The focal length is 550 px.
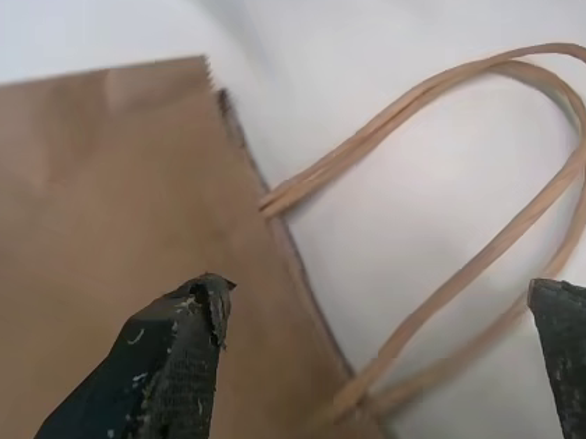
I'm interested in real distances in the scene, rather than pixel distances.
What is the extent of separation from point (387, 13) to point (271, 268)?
92 mm

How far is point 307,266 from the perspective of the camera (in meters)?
0.161

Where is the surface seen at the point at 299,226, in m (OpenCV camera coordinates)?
(0.002, 0.002, 0.168)

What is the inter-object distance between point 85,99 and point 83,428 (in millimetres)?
121

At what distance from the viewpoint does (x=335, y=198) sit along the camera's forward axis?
0.166 metres

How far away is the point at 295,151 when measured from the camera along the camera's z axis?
0.584ft

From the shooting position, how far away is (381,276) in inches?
5.93

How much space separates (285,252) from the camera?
161 millimetres

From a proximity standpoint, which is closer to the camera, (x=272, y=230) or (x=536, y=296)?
(x=536, y=296)

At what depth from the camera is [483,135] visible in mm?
153

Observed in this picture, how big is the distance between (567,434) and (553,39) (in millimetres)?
113

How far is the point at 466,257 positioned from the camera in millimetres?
143

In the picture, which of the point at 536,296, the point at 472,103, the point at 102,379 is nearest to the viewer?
the point at 102,379

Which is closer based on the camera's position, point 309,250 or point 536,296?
point 536,296

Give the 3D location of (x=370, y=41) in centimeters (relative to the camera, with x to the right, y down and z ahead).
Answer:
(2.5, -5.8, 18.0)

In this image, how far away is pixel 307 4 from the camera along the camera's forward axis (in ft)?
0.649

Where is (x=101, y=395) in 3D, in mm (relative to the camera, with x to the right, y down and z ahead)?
(-23, 21, 67)

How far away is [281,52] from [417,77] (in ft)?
0.171

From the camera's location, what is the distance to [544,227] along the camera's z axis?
13.7 centimetres

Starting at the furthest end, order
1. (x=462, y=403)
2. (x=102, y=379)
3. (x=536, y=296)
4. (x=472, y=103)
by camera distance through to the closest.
(x=472, y=103)
(x=462, y=403)
(x=536, y=296)
(x=102, y=379)

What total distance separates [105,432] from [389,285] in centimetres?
9.9

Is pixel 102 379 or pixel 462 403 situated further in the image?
pixel 462 403

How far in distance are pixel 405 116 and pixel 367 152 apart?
0.62 inches
